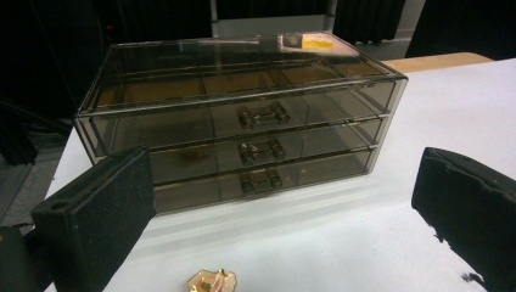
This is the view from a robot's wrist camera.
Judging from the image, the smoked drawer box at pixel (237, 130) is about 234 mm long.
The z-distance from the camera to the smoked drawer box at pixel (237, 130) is 193 mm.
